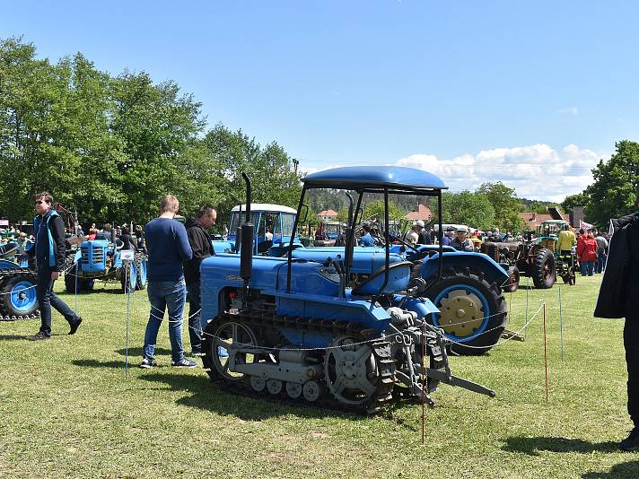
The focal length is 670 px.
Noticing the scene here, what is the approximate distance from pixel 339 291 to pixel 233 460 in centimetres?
194

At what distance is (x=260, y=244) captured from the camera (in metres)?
15.7

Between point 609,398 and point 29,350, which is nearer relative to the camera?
point 609,398

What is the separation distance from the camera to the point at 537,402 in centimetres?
623

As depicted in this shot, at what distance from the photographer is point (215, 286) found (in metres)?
7.23

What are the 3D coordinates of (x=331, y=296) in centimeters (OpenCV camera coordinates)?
(11, 52, 612)

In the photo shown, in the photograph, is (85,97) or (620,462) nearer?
(620,462)

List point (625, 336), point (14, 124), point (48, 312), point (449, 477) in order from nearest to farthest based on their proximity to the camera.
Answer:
point (449, 477)
point (625, 336)
point (48, 312)
point (14, 124)

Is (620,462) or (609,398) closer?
(620,462)

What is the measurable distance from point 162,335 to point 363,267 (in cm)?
436

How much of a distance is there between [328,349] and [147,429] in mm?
1692

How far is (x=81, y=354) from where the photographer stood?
323 inches

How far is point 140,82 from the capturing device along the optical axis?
2038 inches

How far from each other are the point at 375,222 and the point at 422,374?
5.03 ft

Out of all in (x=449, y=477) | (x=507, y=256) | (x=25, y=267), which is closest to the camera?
(x=449, y=477)

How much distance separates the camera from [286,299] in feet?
21.0

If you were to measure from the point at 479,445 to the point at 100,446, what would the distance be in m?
2.78

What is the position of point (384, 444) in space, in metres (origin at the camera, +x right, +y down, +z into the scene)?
(0.48, 1.52, 4.97)

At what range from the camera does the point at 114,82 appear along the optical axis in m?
49.5

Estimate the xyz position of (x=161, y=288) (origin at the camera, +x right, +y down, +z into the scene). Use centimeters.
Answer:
(-176, 55, 744)

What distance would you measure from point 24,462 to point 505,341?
704cm

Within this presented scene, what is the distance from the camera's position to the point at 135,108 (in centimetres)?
4802

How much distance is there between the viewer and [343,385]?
5876 mm
